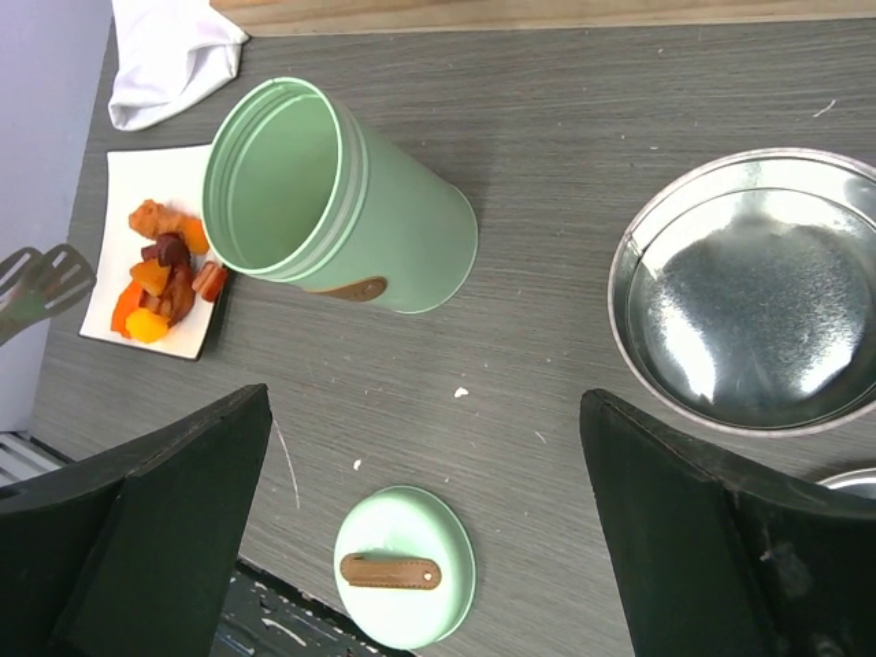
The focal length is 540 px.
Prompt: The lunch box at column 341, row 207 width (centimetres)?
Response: Roughly 9.5 centimetres.

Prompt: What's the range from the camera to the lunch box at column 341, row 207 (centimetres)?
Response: Roughly 26.4 centimetres.

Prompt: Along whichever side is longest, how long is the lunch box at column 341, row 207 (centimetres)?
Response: Roughly 18.4 centimetres.

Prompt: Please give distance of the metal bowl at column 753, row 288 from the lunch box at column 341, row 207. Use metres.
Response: Roughly 0.229 metres.

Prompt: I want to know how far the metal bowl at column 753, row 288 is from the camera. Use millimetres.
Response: Roughly 297 millimetres.

